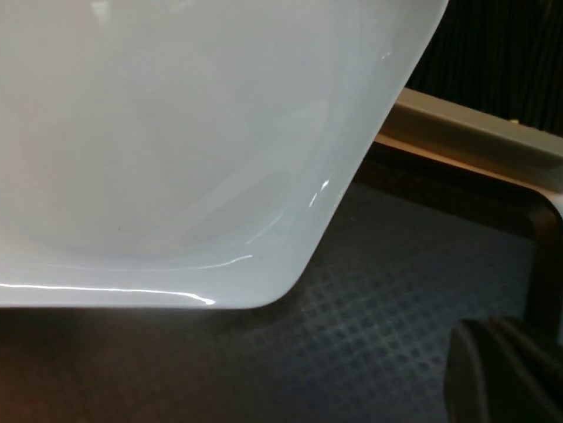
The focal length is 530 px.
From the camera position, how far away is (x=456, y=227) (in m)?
0.394

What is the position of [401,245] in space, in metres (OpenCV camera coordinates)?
(0.088, 0.025, 0.387)

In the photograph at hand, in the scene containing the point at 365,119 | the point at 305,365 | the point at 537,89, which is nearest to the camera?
the point at 365,119

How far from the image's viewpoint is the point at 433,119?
339mm

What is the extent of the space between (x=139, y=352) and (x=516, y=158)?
11.51 inches

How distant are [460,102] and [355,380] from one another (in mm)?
238

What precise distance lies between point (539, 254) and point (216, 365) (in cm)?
24.3

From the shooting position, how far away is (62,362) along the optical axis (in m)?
0.355

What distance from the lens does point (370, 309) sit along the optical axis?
0.367m

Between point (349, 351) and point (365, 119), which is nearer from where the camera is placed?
point (365, 119)

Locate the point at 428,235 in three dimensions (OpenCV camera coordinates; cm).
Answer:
(10.9, 1.8, 39.1)

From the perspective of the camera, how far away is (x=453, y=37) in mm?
462

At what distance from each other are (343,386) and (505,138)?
0.619ft

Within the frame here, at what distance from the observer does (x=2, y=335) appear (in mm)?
362

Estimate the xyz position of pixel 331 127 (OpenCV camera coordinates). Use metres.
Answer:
(0.028, -0.047, 0.296)

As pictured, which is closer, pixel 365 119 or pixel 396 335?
pixel 365 119

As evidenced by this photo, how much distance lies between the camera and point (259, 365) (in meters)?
0.353

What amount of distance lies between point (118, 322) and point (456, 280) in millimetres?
238

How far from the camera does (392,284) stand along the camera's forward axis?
0.375 meters

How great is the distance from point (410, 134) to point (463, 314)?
0.451 feet

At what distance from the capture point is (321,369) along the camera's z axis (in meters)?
0.352

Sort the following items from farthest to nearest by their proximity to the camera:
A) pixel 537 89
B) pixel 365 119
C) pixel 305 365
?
pixel 537 89
pixel 305 365
pixel 365 119

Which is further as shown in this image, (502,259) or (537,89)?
(537,89)
